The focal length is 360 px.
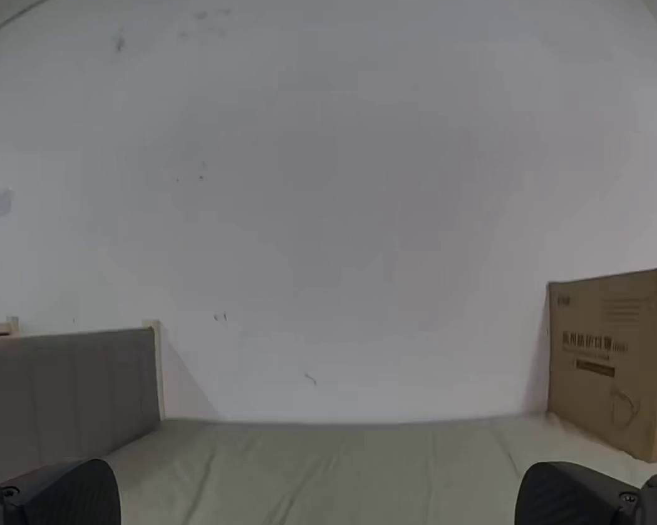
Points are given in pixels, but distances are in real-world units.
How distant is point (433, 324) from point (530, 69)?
4.145 ft

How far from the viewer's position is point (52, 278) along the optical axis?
130.3 cm

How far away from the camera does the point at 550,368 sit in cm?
117.1

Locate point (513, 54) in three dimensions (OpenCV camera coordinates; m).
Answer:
(0.864, -0.993, 1.351)

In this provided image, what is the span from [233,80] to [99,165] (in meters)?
0.714

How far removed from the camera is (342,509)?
594 mm

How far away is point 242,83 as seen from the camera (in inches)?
55.05

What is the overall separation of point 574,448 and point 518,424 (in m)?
0.283

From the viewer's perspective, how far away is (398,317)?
48.97 inches

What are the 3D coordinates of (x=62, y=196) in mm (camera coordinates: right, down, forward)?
(-1239, -336, 1355)

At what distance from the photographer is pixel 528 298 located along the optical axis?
1.227 meters

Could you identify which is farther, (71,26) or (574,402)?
(71,26)

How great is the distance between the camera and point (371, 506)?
60.2cm

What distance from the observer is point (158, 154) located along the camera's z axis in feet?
4.487

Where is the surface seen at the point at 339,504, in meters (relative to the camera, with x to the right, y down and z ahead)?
(0.026, 0.494, 0.615)

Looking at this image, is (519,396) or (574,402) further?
(519,396)

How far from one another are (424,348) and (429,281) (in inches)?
9.46

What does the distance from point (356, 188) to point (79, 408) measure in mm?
1159

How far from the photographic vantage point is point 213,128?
1375 millimetres

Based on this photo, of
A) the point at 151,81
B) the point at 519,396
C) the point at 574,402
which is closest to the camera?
the point at 574,402

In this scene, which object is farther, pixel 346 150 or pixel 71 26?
pixel 71 26

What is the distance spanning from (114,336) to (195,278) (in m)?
0.405

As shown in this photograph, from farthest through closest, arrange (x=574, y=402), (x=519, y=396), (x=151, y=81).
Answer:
1. (x=151, y=81)
2. (x=519, y=396)
3. (x=574, y=402)
